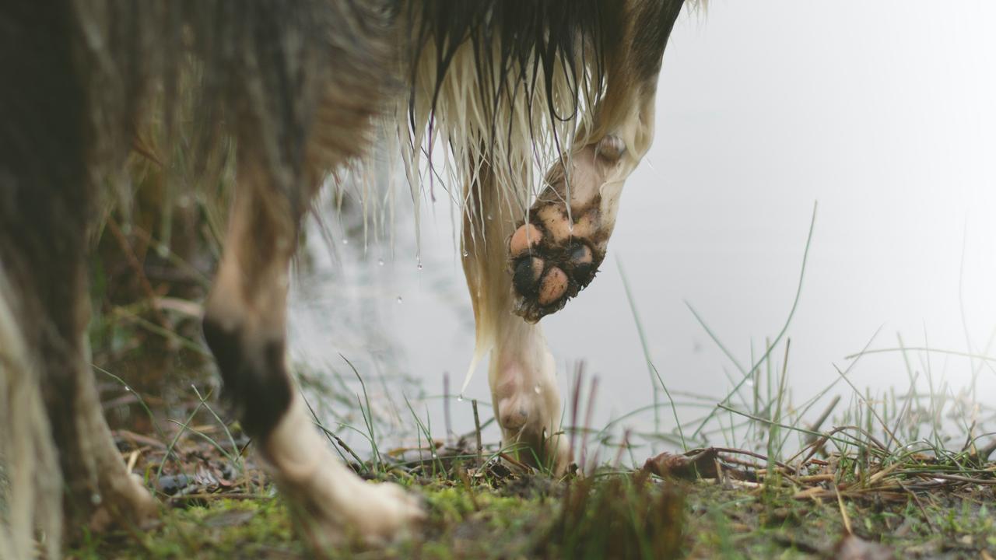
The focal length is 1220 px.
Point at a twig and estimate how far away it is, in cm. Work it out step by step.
Position in the image: (477, 432)
Edge pixels: (474, 399), (480, 464)
Apparent size = sqrt((480 - 474)^2 + (464 - 399)^2) = 65 px
Physical size ≈ 4.3 cm
Depth = focal length * physical size / apparent size = 1220 * 4.3 / 65 = 80.7 cm
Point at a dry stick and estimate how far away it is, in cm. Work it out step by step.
Position in the image: (575, 407)
Edge pixels: (569, 460), (580, 362)
Apparent size = sqrt((580 - 569)^2 + (460 - 362)^2) = 99 px
Physical size ≈ 4.7 cm
Depth = focal length * physical size / apparent size = 1220 * 4.7 / 99 = 57.9 cm
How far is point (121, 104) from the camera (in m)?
0.539
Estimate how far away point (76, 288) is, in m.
0.549
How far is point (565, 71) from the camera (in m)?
0.736
